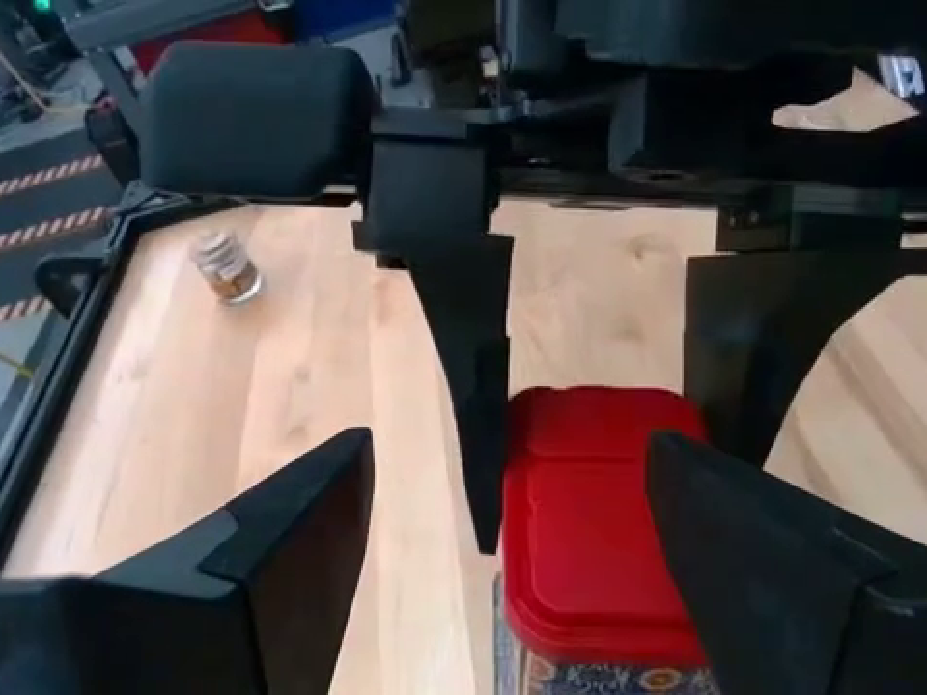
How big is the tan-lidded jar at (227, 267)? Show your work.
True span ≈ 6.2 cm
Opposite edges: (205, 234), (248, 298)
Span in the image = sqrt((248 - 205)^2 + (298 - 234)^2) = 77 px
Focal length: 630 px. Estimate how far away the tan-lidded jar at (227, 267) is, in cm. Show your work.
Distance = focal length * true span / span in the image = 630 * 6.2 / 77 = 50.7 cm
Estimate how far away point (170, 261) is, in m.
0.611
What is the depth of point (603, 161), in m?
0.127
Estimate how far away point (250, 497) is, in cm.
7.6
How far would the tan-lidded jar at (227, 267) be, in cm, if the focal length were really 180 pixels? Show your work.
Distance = focal length * true span / span in the image = 180 * 6.2 / 77 = 14.5 cm
